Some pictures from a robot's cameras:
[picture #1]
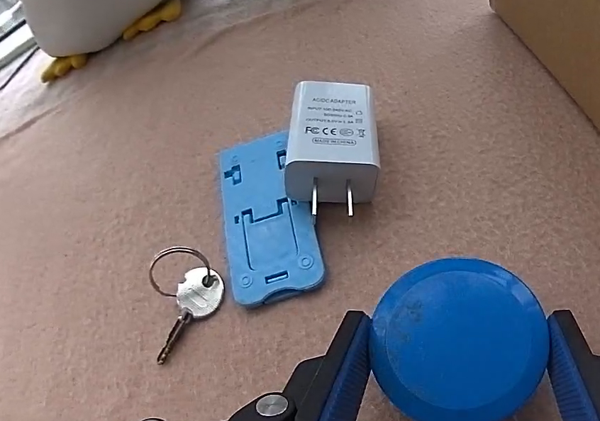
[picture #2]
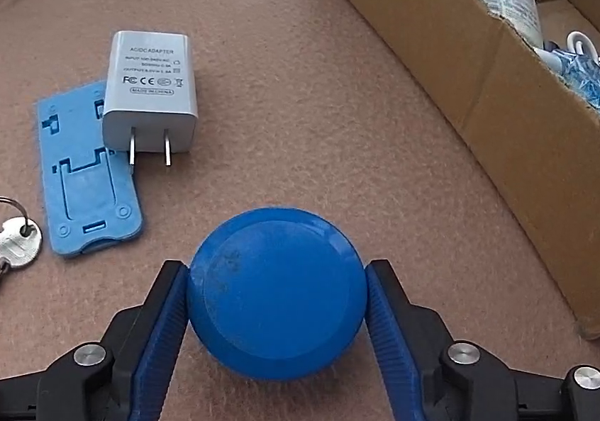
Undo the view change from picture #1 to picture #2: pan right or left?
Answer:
left
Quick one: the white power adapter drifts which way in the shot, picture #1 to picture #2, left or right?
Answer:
left
